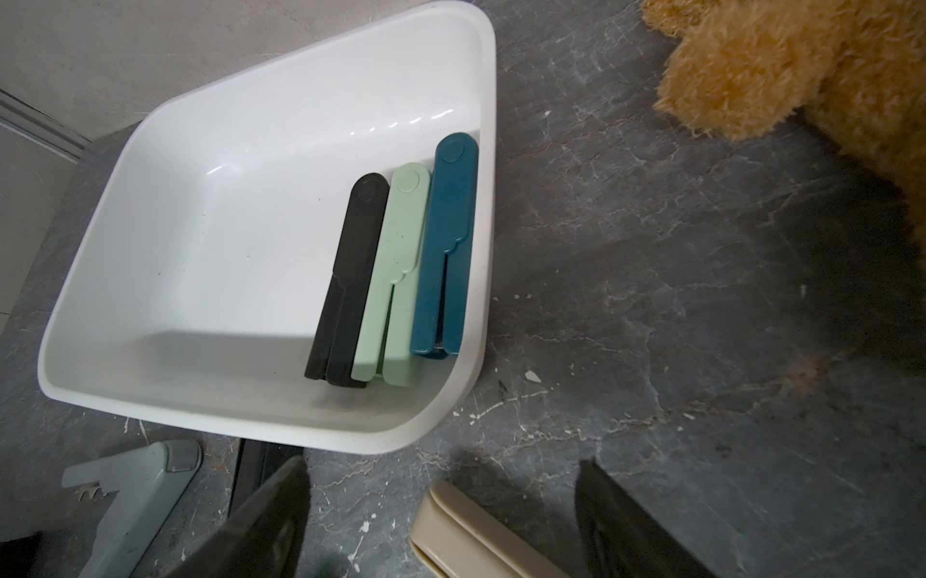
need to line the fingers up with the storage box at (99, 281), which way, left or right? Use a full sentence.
From the hand's current position, the storage box is to the left.

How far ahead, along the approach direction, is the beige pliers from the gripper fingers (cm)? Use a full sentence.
The gripper's remaining advance to be level with the beige pliers is 2.4 cm.

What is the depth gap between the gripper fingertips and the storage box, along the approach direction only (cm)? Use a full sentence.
The forward distance from the fingertips along the gripper's axis to the storage box is 18.1 cm.

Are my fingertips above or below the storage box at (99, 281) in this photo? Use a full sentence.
In the photo, the fingertips are below the storage box at (99, 281).

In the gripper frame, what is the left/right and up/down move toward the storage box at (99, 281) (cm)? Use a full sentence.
In the tool frame, pointing the fingers straight at the storage box at (99, 281) calls for a shift of 29.2 cm left and 2.7 cm down.

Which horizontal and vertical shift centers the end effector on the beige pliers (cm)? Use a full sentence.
To face the beige pliers head-on, the hand should translate 0.8 cm right and 7.4 cm down.

